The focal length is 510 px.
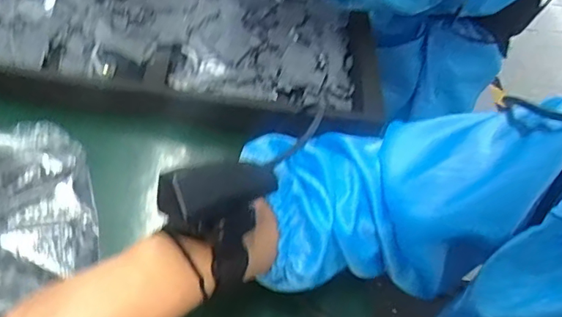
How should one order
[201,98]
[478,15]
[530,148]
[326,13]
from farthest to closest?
[478,15] > [326,13] > [201,98] > [530,148]

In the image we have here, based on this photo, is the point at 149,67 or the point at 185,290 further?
the point at 149,67

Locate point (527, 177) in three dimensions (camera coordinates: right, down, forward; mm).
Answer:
(131, 11, 304)

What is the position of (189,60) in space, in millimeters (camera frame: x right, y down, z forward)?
(-94, -99, 512)

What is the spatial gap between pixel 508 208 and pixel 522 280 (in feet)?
0.132

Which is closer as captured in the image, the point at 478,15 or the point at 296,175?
the point at 296,175

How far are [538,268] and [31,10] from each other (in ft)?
1.642

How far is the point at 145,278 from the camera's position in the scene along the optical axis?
283 millimetres

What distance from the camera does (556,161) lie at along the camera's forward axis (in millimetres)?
293

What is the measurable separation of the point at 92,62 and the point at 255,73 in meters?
0.163

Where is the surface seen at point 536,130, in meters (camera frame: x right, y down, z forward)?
(0.137, -0.015, 0.309)

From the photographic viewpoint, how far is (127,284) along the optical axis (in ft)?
0.917

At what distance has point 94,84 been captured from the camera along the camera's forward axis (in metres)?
0.467

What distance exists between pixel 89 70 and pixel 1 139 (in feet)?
0.407

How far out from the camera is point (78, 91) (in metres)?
0.466

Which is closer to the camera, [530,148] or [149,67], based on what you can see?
[530,148]

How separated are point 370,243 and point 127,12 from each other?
0.345 m

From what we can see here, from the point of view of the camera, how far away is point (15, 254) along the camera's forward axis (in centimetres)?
35.4

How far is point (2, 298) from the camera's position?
0.336 m

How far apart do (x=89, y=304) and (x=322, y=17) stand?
43.1 centimetres

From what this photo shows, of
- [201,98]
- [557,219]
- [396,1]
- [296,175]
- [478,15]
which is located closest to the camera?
[557,219]

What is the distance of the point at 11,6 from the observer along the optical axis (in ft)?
1.668

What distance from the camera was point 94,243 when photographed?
38.8 cm
